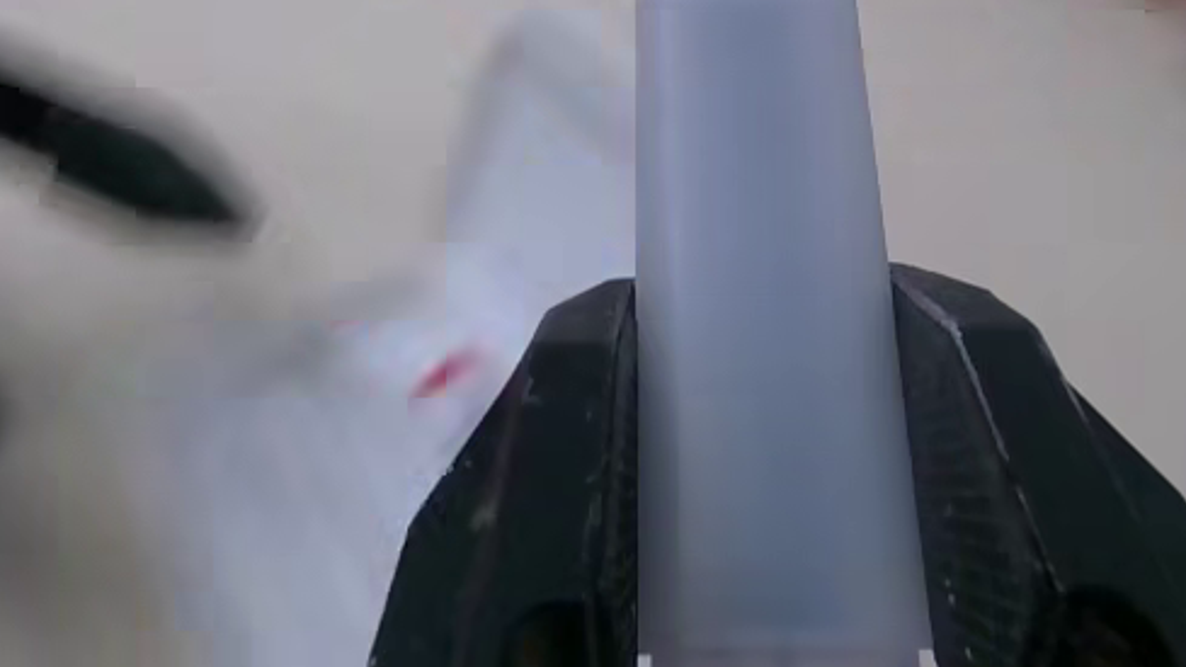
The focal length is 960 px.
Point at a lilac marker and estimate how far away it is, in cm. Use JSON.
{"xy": [784, 614], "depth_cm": 7.8}
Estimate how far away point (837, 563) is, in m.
0.078
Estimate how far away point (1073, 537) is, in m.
0.059
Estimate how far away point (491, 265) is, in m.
0.272
